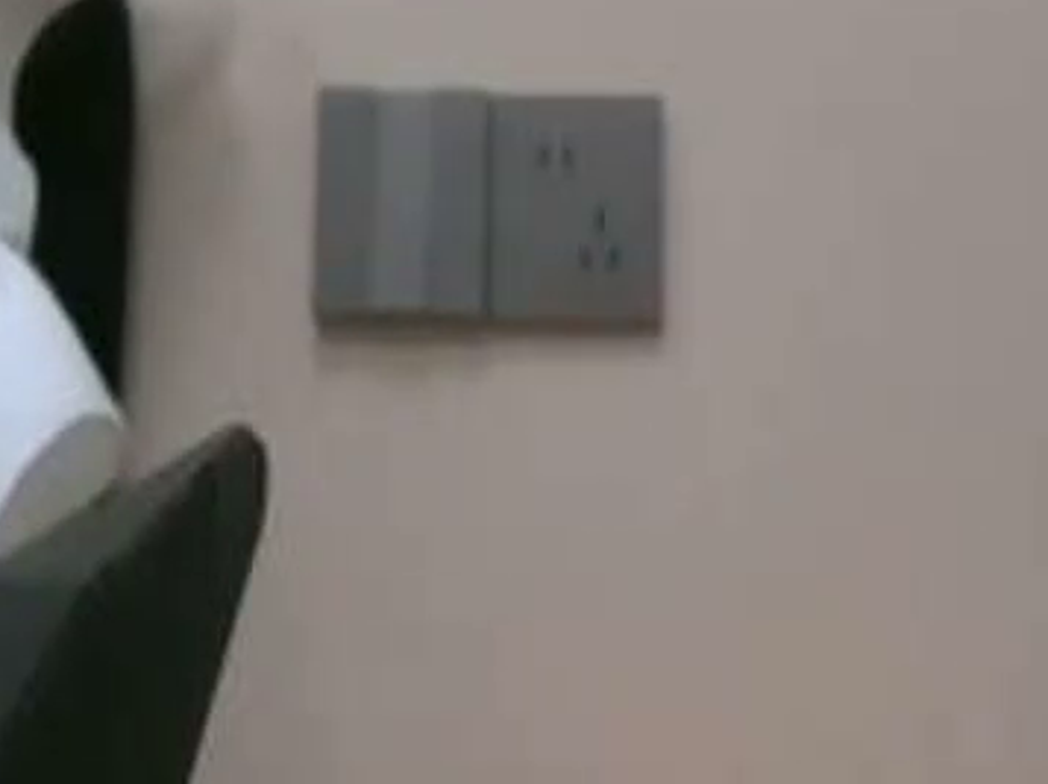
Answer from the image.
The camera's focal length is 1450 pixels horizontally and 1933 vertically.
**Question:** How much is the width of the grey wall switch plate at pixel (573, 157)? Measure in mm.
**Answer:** I'd say 86 mm.

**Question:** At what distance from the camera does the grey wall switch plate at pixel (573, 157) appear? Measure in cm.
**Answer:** Looks like 73.9 cm.

